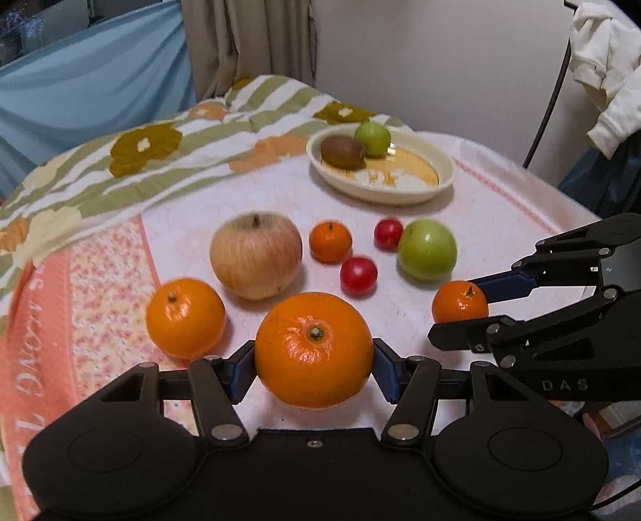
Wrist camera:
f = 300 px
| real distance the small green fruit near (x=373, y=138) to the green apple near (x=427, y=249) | 0.218 meters. |
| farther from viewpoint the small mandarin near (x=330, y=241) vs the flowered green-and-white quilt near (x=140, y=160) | The flowered green-and-white quilt. |
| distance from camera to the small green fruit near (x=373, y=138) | 0.370 meters. |
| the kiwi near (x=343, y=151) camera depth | 0.353 meters. |
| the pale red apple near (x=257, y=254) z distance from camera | 0.202 meters. |
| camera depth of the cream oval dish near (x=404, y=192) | 0.292 meters. |
